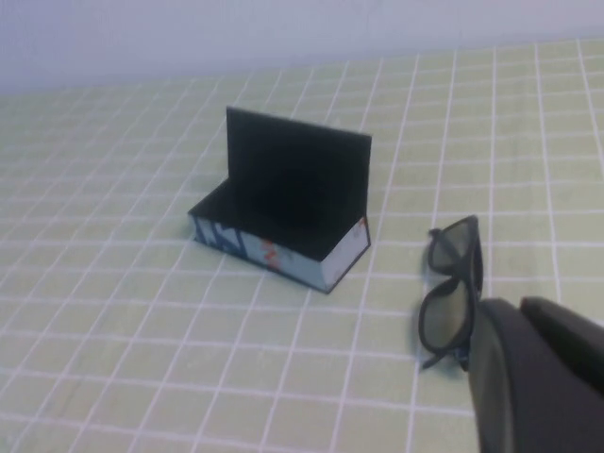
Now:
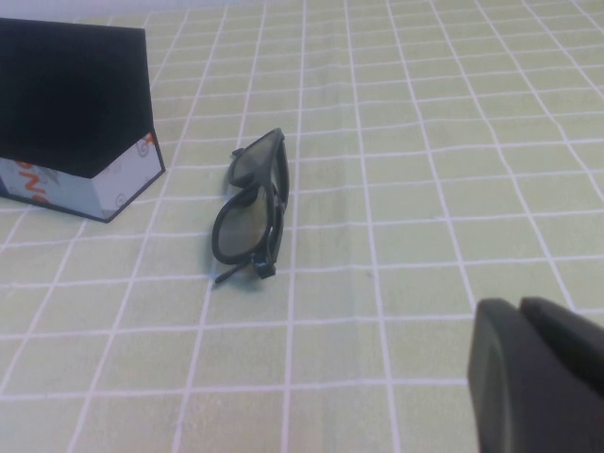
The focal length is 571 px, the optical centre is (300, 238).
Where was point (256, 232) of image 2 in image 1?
[456, 322]
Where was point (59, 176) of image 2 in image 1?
[294, 254]
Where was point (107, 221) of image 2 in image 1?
[327, 292]
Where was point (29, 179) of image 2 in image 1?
[268, 252]
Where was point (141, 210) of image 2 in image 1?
[353, 285]
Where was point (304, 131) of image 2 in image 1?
[496, 210]
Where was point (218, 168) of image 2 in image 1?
[417, 246]
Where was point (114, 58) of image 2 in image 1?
[339, 162]
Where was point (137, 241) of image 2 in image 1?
[353, 315]
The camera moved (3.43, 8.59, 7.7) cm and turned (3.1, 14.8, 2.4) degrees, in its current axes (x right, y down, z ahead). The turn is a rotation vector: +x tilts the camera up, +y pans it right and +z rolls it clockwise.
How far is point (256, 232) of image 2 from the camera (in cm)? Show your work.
In image 1: (456, 322)
Lens distortion: small
Without the rotation = (456, 322) rotated by (-3.1, -14.8, -2.4) degrees = (309, 347)
Shift in y = 347 - 232 = 115 px
Pixels from centre = 347 - 238 = 109 px
Depth = (focal length * move down - pixels from centre * move ahead) / shift = (571 * 8.59 - 109 * 7.7) / 115 = (4904.89 - 839.3) / 115 = 4065.59 / 115 = 35.4 cm
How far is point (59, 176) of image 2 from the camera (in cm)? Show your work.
In image 1: (294, 254)
Lens distortion: small
Without the rotation = (294, 254) rotated by (-3.1, -14.8, -2.4) degrees = (144, 290)
Shift in y = 290 - 176 = 114 px
Pixels from centre = 290 - 238 = 52 px
Depth = (focal length * move down - pixels from centre * move ahead) / shift = (571 * 8.59 - 52 * 7.7) / 114 = (4904.89 - 400.4) / 114 = 4504.49 / 114 = 39.5 cm
